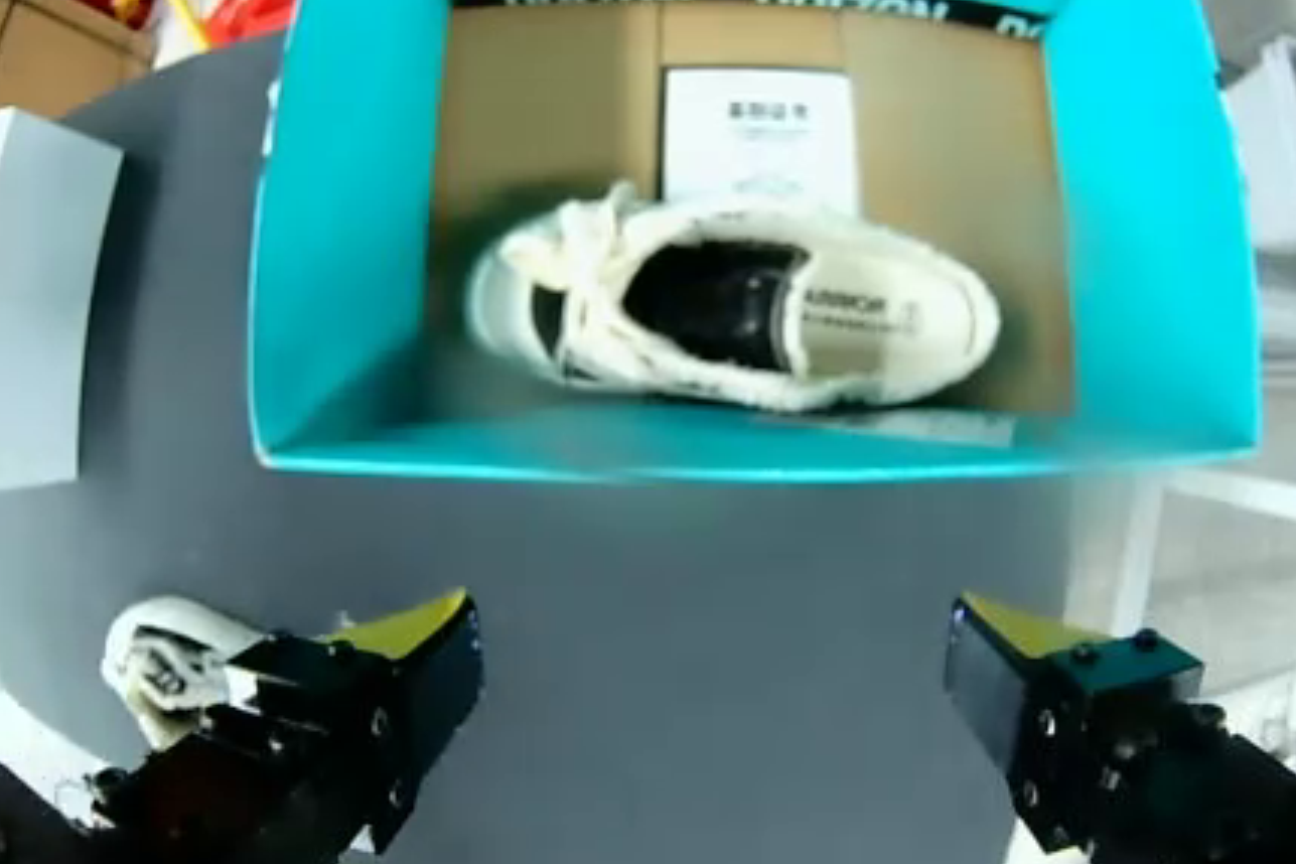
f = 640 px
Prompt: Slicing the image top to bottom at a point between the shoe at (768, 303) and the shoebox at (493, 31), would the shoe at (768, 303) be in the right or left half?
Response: Right.

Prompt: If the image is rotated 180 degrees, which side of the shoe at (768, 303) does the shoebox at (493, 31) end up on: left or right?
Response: Right.

